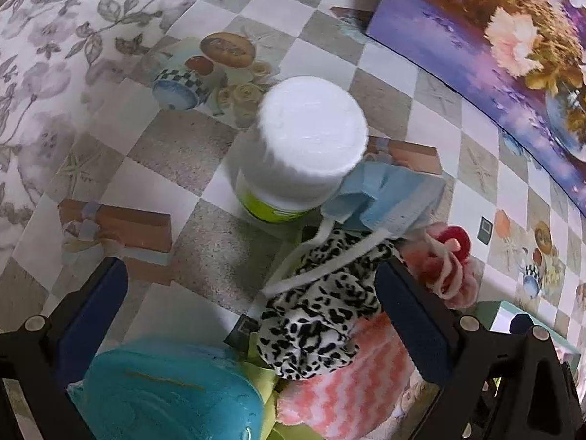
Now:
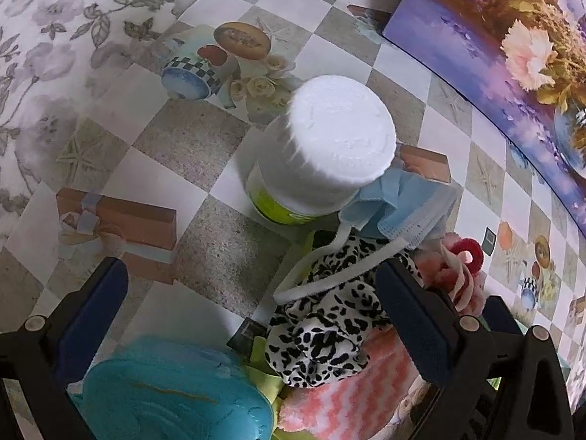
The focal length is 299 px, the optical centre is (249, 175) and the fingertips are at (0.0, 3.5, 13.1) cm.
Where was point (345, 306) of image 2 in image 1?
[330, 296]
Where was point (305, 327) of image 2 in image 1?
[291, 318]
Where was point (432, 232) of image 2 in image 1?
[416, 222]
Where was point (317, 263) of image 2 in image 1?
[304, 258]
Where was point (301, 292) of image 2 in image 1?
[287, 285]
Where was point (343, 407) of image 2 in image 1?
[339, 399]
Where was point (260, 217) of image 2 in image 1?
[250, 217]
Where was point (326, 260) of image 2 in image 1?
[312, 254]
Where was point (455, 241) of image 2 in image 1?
[442, 230]
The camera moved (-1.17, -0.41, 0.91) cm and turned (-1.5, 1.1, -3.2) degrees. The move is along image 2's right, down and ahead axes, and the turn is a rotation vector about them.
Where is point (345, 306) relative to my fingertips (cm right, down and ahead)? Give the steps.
Match in image 1: (330, 296)
Lens distortion: too large to triangulate
Estimated depth ≈ 12.5 cm
Right of the camera ≈ 4.5 cm
Down from the camera ≈ 6.1 cm
From the fingertips = (right, down, depth) - fingertips = (4.5, 6.1, 12.5) - (0.0, 3.5, 13.1) = (4.5, 2.6, -0.6) cm
Would closing now pinch that exact spot? no
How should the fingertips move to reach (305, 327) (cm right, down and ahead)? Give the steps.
Match in image 1: (291, 318)
Lens distortion: too large to triangulate
Estimated depth ≈ 12.1 cm
Right of the camera ≈ 2.5 cm
Down from the camera ≈ 6.9 cm
From the fingertips = (right, down, depth) - fingertips = (2.5, 6.9, 12.1) - (0.0, 3.5, 13.1) = (2.5, 3.4, -1.0) cm
Would closing now pinch that exact spot? no
